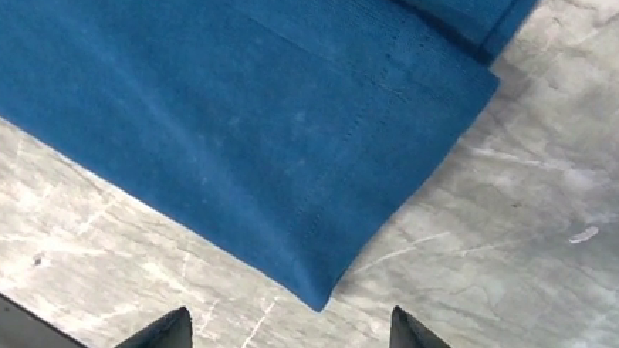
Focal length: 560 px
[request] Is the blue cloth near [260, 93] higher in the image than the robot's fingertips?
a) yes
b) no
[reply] a) yes
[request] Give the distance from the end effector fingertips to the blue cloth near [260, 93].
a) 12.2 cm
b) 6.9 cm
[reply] b) 6.9 cm
